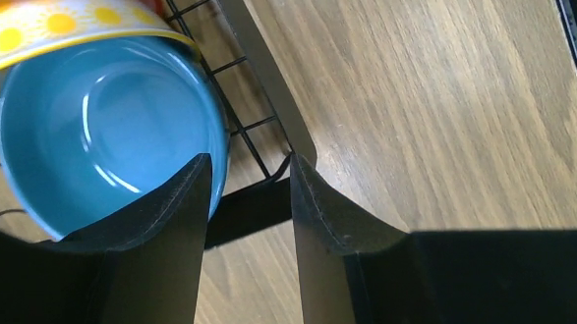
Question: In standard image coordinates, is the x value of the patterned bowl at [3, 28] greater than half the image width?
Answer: no

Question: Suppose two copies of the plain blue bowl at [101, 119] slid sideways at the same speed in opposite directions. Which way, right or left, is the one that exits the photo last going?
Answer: right

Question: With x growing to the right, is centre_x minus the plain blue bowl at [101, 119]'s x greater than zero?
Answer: yes

